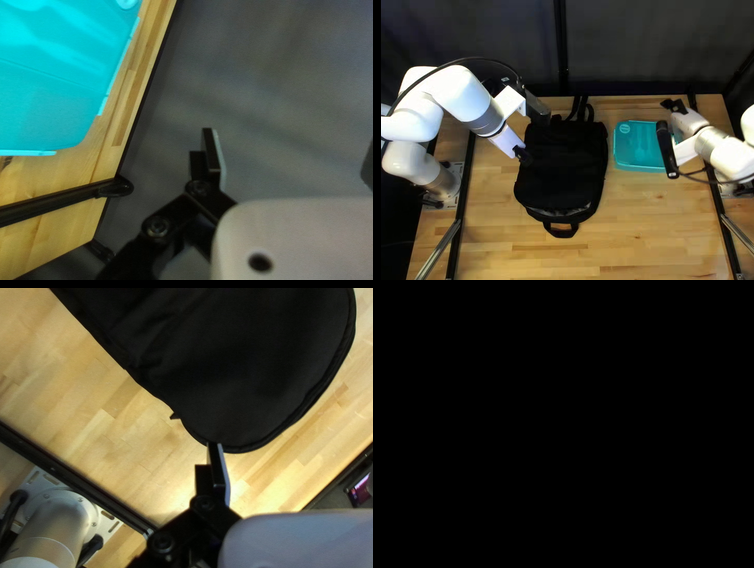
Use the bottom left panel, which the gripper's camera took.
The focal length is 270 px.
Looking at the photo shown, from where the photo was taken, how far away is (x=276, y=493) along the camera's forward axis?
548mm

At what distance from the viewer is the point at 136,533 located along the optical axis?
52.8 centimetres

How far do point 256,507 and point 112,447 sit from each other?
0.308 meters

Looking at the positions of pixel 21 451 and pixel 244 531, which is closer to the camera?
pixel 244 531

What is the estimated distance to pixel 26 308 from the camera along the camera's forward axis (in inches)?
15.52

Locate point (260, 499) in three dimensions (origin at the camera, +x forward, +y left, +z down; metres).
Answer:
(0.546, -0.149, 0.144)

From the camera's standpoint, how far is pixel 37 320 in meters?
0.401

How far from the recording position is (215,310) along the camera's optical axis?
0.381 meters

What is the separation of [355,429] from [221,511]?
536mm

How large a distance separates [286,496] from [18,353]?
0.542 meters

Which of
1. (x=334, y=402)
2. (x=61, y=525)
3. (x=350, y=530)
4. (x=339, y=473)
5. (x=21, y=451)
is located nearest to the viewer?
(x=350, y=530)

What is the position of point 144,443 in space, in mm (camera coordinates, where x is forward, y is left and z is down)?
(481, 74, 27)

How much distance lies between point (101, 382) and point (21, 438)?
0.161m

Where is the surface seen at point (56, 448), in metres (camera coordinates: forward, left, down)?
(0.462, 0.220, 0.036)

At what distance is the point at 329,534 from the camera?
0.073m

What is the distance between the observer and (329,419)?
516 millimetres

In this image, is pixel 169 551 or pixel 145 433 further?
pixel 145 433

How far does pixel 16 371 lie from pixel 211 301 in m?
0.308

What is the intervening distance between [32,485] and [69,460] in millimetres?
72

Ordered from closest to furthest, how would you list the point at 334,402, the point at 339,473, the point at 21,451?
the point at 21,451 → the point at 334,402 → the point at 339,473

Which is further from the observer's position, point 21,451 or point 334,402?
point 334,402

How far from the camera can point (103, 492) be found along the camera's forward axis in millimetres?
494

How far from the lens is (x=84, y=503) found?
1.576 ft
